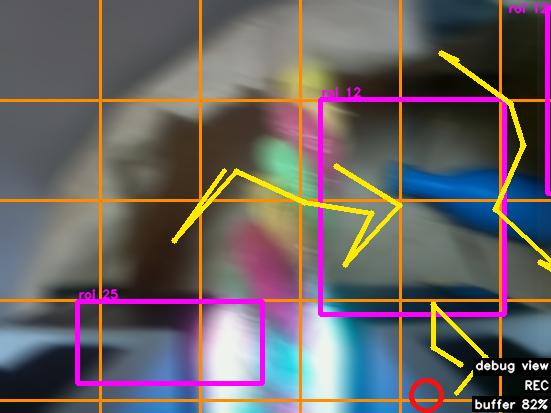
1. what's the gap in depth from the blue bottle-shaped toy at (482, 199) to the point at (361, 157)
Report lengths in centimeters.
3.1 cm.
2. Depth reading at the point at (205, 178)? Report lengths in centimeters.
16.5 cm.
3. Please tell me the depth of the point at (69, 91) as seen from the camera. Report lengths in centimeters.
20.5 cm.
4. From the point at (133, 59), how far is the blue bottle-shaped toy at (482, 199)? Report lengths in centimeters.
24.0 cm.
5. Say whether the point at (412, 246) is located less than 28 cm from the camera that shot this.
Yes.
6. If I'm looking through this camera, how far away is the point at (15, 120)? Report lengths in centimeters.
21.0 cm.
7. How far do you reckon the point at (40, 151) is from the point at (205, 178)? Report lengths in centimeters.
14.4 cm.
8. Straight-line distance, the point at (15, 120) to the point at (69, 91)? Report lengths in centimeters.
5.5 cm.
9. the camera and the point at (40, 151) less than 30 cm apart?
Yes.
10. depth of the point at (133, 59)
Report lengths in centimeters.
19.9 cm.
